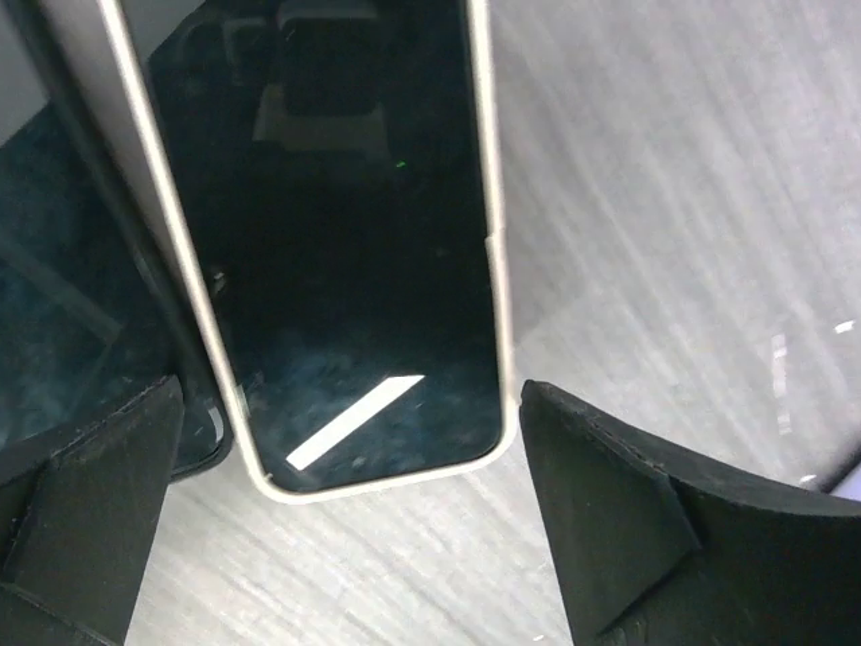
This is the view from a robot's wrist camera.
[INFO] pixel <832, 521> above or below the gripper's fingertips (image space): below
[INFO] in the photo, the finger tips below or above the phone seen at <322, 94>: below
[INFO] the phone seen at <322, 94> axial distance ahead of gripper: 4 cm
